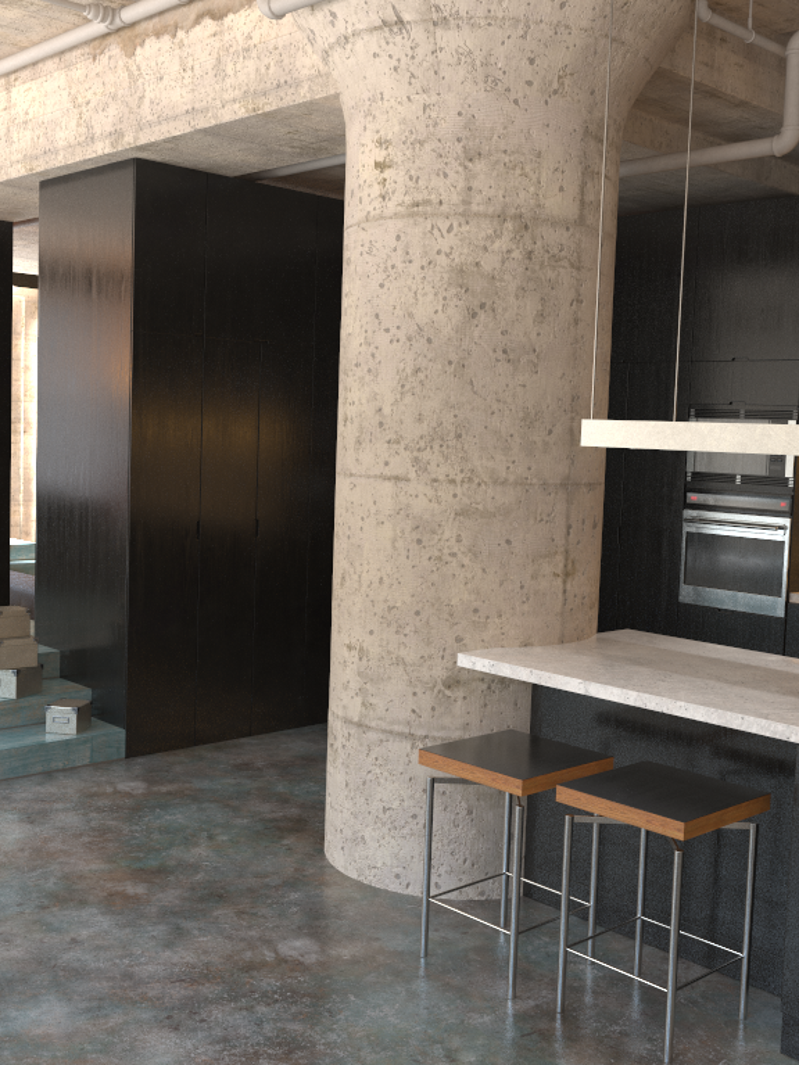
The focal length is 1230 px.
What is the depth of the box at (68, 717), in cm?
623.8
